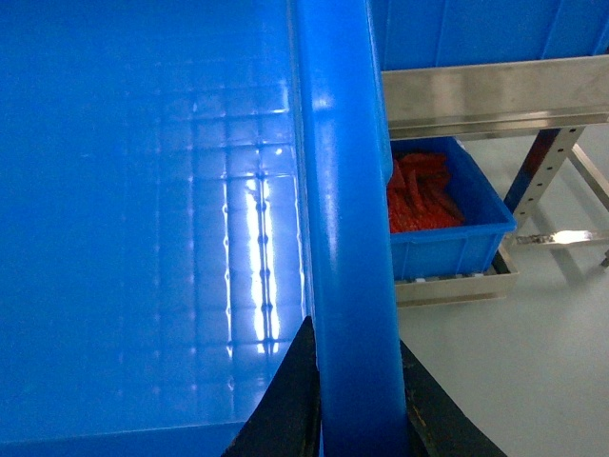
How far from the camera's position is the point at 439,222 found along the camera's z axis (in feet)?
3.331

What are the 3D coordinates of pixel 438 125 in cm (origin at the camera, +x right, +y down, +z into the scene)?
(16.3, -14.3, 49.0)

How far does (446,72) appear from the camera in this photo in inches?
19.34

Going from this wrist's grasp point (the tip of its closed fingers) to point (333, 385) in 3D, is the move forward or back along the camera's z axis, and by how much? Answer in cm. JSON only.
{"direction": "back", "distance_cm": 3.3}

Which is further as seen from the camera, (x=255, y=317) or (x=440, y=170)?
(x=440, y=170)

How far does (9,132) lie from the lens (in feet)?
0.816

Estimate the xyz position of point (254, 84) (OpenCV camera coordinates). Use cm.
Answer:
(-3.9, -10.3, 25.7)

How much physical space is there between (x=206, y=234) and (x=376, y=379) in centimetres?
18.8

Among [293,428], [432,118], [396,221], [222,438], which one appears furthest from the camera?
[396,221]

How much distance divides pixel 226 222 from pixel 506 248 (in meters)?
1.011

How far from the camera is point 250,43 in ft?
0.875

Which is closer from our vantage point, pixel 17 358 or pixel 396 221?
pixel 17 358

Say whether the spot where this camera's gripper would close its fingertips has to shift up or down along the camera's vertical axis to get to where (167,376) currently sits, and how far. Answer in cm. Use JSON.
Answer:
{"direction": "down", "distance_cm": 5.8}

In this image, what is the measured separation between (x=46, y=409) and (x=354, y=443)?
225 millimetres

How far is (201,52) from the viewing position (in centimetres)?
26.5

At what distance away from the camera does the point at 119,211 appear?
0.239 metres

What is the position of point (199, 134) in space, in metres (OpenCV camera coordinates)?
(-0.074, -0.067, 0.251)

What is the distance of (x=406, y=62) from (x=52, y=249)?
442mm

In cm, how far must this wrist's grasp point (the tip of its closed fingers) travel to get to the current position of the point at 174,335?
15.4

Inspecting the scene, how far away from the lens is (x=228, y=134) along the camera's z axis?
0.249 metres

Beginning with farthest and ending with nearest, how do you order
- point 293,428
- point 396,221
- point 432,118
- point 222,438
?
point 396,221, point 432,118, point 222,438, point 293,428

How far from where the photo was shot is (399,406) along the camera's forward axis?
2.68 inches

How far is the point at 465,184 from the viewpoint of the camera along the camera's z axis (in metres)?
1.010

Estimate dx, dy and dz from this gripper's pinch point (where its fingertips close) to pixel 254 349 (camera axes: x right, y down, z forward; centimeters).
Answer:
(-4.2, 4.3, 11.9)

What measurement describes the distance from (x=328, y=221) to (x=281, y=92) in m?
0.207

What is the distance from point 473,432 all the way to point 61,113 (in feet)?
0.969

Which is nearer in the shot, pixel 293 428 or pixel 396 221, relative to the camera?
pixel 293 428
